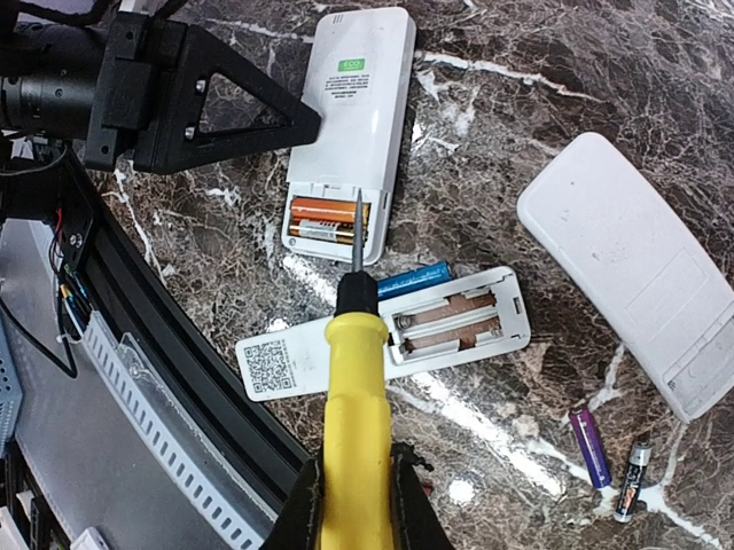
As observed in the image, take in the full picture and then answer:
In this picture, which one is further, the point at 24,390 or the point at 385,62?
the point at 24,390

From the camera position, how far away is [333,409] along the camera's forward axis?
9.4cm

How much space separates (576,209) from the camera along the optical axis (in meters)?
0.14

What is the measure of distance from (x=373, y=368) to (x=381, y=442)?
0.02 meters

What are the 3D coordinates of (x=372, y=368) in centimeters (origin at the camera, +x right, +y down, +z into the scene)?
(0.4, 2.4, 10.0)

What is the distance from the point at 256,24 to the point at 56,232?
0.27m

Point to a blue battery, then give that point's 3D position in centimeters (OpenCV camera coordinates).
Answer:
(413, 279), at (2.6, 0.1, 17.7)

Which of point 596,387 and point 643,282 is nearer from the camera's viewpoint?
point 643,282

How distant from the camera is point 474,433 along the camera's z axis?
17.5cm

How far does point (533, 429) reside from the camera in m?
0.16

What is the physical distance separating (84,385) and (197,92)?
32.2 cm

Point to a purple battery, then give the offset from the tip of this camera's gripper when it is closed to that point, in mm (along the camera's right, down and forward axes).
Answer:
(587,444), offset (104, 24, 51)

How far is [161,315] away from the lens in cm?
26.1

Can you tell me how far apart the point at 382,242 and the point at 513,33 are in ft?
0.42

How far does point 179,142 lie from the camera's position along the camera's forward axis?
0.494 ft

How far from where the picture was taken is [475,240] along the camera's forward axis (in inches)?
6.92

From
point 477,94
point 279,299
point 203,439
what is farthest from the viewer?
point 203,439

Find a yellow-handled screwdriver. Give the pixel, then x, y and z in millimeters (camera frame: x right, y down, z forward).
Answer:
[359,424], at (1, 35, 88)

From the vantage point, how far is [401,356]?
0.17 meters

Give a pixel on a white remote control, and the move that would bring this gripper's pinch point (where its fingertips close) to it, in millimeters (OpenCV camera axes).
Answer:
(350, 115), offset (-3, -131, 88)

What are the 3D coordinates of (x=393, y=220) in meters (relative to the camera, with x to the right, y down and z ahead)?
(0.019, -0.027, 0.192)
